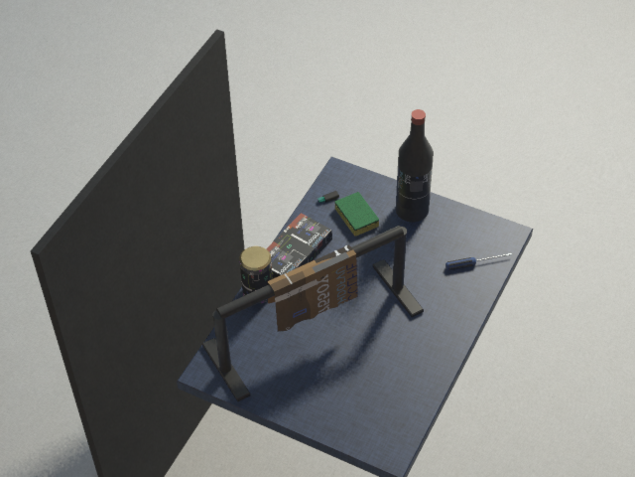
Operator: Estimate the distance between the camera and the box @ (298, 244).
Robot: In this image, the depth of the box @ (298, 244) is roughly 274 centimetres.
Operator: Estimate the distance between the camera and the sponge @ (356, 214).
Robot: In this image, the depth of the sponge @ (356, 214) is roughly 281 centimetres.
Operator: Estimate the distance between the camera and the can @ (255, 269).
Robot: In this image, the depth of the can @ (255, 269) is roughly 259 centimetres.
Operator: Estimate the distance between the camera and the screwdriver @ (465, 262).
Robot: In this image, the depth of the screwdriver @ (465, 262) is roughly 272 centimetres.
